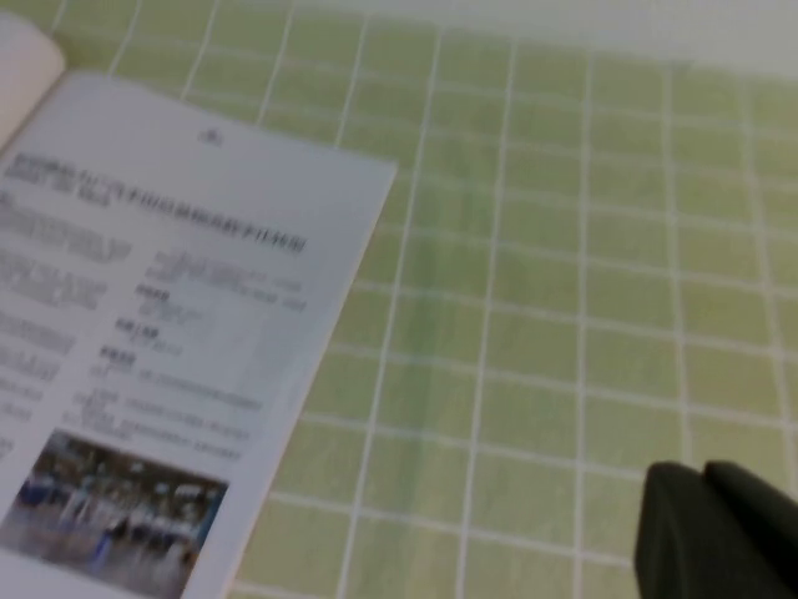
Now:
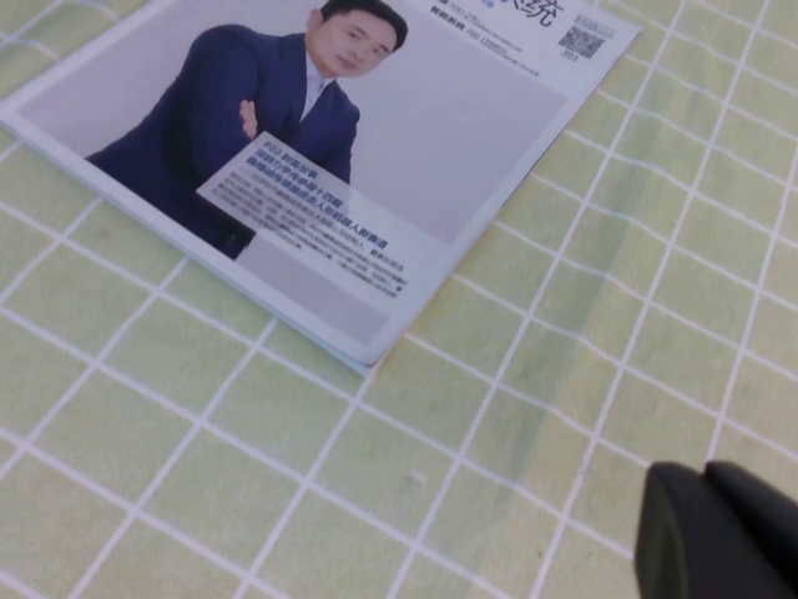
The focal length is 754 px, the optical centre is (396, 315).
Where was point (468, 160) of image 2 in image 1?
[252, 361]
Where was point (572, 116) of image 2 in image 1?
[349, 267]
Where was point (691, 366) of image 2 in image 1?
[534, 507]
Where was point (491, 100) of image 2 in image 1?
[262, 281]
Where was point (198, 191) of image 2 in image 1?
out of view
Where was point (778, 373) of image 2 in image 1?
[622, 479]
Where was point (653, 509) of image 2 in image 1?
on the gripper
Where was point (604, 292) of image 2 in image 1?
[427, 458]
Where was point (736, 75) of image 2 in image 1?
[501, 155]
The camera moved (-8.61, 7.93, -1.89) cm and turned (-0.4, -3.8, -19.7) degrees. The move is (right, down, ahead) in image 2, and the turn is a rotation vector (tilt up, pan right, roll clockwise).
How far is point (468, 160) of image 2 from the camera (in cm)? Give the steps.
Same point in image 1: (252, 361)
Lens distortion: small
With the camera's turn undone = (252, 361) rotated by (0.4, 3.8, 19.7) degrees = (296, 313)
Parallax in x = 296 - 468 = -172 px
Pixels from centre = 296 - 396 = -100 px
Depth = (focal length · move right - pixels from centre · move ahead) / parallax = (754 · (-8.61) - (-100) · (-1.89)) / (-172) = (-6491.94 - 189) / (-172) = -6680.94 / (-172) = 38.8 cm
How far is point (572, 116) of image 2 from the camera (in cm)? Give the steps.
Same point in image 1: (349, 267)
Lens distortion: small
With the camera's turn undone = (349, 267) rotated by (0.4, 3.8, 19.7) degrees = (418, 257)
Parallax in x = 418 - 572 = -154 px
Pixels from centre = 418 - 396 = 22 px
Depth = (focal length · move right - pixels from centre · move ahead) / parallax = (754 · (-8.61) - 22 · (-1.89)) / (-154) = (-6491.94 - (-41.58)) / (-154) = -6450.36 / (-154) = 41.9 cm
